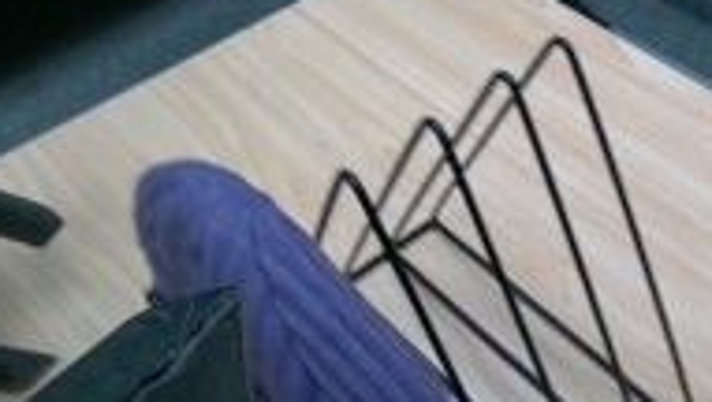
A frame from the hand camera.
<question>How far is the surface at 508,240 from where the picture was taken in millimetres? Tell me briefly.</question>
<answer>Around 440 millimetres.</answer>
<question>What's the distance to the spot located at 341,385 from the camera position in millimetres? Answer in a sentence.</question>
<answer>It's 212 millimetres away.</answer>
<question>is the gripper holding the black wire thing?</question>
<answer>no, the gripper isn't holding it.</answer>
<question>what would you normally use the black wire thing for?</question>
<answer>holding things upright</answer>
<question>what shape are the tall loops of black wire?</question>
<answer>they're like narrow upside-down v's with rounded tips.</answer>
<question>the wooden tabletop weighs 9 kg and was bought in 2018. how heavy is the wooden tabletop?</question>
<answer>it weighs 9 kg.</answer>
